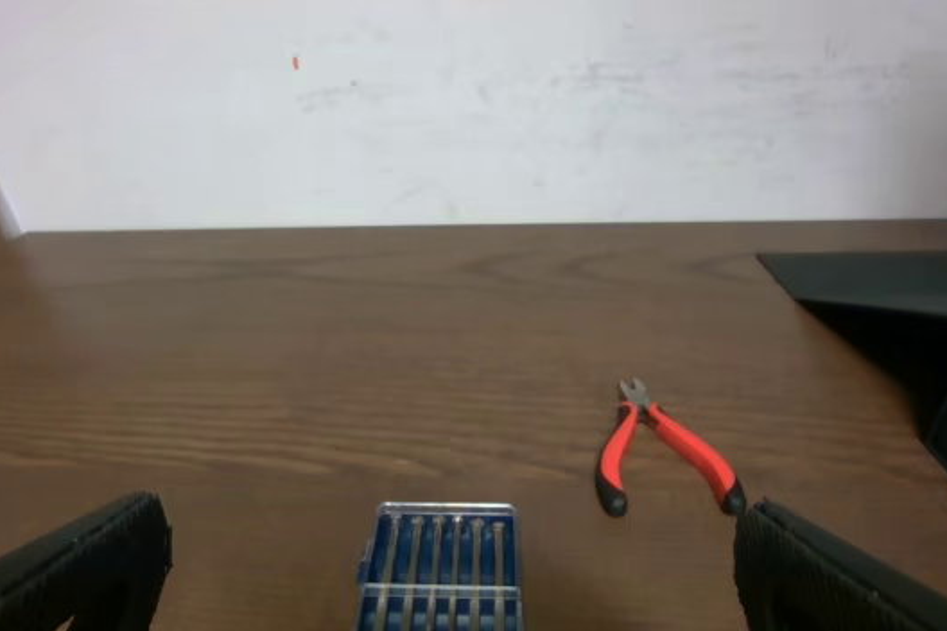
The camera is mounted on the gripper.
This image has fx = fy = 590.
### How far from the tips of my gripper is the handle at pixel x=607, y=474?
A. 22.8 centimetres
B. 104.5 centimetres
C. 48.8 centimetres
A

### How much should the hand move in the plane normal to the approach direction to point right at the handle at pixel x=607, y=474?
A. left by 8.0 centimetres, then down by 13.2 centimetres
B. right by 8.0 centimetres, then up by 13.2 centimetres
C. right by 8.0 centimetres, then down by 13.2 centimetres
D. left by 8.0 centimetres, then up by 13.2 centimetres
C

